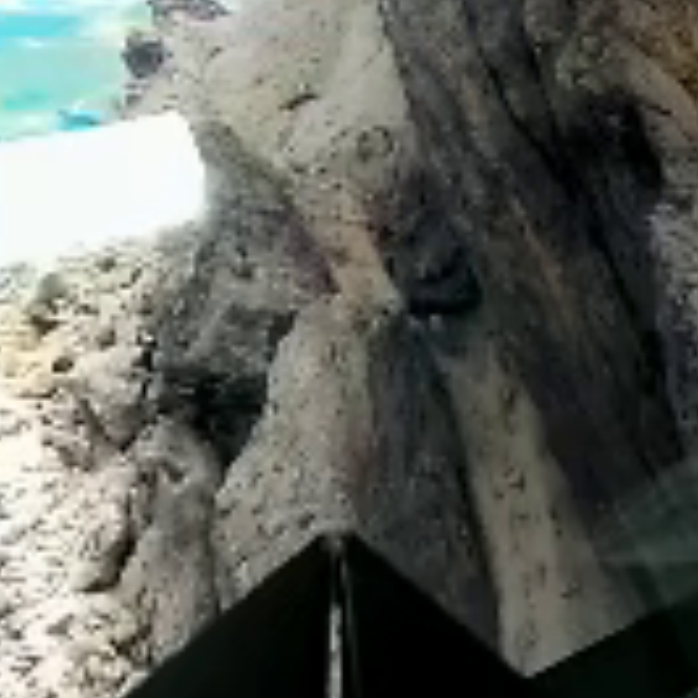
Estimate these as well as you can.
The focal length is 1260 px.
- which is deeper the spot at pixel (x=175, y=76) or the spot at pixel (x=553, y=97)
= spot at pixel (x=553, y=97)
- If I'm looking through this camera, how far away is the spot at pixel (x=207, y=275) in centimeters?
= 53.9
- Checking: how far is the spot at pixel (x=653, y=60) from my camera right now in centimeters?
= 70.5
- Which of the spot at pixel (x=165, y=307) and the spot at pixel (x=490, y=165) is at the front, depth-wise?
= spot at pixel (x=165, y=307)
